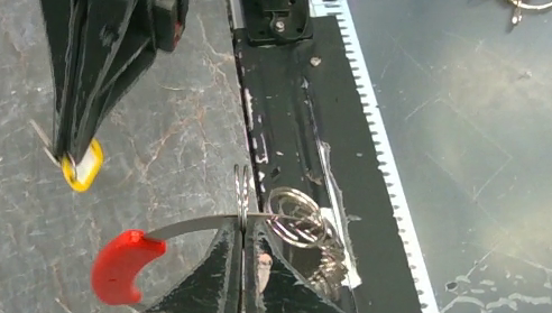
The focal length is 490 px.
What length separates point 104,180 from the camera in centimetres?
42.0

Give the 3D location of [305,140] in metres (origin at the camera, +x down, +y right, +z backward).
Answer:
(-0.014, 0.027, -0.458)

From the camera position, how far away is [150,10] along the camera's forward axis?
23.5 cm

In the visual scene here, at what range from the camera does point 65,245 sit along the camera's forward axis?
390 millimetres

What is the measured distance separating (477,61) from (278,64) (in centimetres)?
21.1

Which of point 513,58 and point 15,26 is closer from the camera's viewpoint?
point 15,26

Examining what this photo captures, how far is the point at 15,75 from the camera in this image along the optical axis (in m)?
0.46

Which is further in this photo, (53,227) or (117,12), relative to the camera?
(53,227)

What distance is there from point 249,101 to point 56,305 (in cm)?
24.8

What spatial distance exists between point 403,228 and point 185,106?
9.03 inches

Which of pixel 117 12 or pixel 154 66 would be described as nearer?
pixel 117 12

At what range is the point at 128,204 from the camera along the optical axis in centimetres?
41.2

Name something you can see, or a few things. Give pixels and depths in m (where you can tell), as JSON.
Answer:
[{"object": "keyring", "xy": [299, 219]}, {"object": "toothed rail", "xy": [374, 132], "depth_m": 0.469}]

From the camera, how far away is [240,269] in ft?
0.35

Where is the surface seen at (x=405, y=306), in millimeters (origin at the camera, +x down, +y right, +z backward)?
(121, 104, -393)

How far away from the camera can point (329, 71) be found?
497mm

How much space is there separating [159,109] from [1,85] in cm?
15.5

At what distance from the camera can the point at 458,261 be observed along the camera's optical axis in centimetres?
41.6
